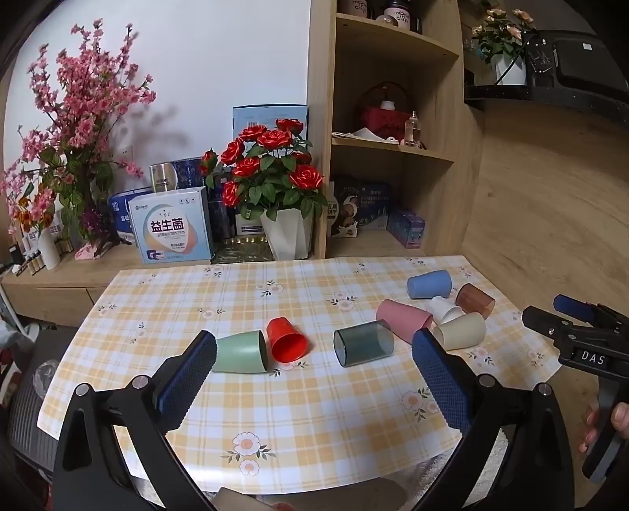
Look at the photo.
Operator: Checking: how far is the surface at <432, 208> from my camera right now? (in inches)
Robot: 31
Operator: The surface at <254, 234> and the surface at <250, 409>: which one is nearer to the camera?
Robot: surface at <250, 409>
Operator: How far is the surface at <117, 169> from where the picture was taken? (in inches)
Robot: 31
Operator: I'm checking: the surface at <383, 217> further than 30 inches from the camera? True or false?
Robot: True
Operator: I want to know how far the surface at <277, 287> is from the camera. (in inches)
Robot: 24
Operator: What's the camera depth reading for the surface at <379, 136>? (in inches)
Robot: 30
